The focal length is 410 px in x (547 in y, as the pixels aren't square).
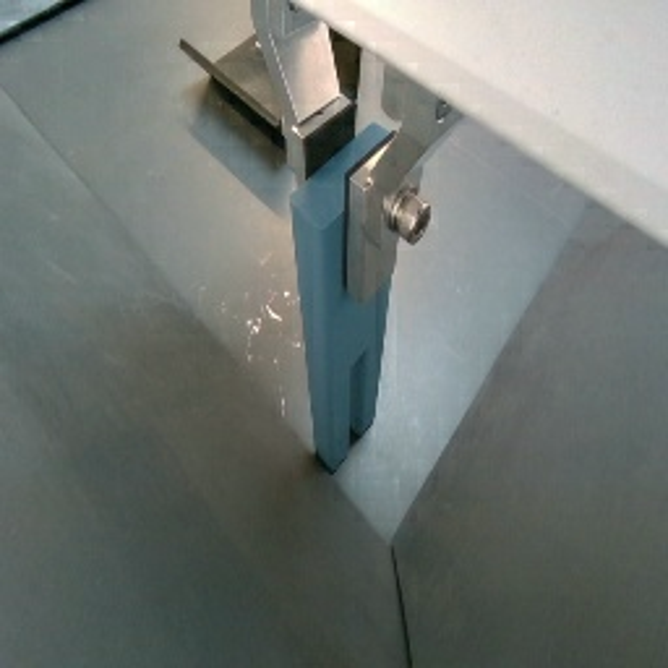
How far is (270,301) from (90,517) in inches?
6.69

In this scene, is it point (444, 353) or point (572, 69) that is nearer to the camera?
point (572, 69)

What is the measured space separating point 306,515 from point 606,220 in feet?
0.90

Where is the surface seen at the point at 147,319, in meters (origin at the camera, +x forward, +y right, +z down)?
(0.236, -0.104, -0.006)

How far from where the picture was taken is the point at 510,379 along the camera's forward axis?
248mm

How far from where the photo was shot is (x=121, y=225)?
0.31 meters

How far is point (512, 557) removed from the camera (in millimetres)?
173

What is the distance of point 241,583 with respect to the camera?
153 mm

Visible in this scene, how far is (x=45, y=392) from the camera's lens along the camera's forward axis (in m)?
0.16

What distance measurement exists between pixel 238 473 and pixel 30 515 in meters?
0.08

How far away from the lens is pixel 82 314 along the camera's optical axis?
208 mm

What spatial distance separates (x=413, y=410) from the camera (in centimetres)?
26.0

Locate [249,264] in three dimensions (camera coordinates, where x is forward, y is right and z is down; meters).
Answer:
(0.302, -0.057, -0.038)

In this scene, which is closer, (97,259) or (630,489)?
(630,489)

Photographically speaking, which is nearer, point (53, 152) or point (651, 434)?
point (651, 434)

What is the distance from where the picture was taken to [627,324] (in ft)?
0.72

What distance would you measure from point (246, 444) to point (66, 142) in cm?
28.3

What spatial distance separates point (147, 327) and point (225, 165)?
0.15 m

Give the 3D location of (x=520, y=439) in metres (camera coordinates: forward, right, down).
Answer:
(0.212, 0.102, 0.042)

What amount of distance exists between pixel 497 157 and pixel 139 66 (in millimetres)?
343

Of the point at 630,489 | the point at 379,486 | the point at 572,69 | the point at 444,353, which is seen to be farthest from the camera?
the point at 444,353

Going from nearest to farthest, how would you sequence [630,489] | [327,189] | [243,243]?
[327,189] → [630,489] → [243,243]

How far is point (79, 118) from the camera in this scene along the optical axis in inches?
14.18
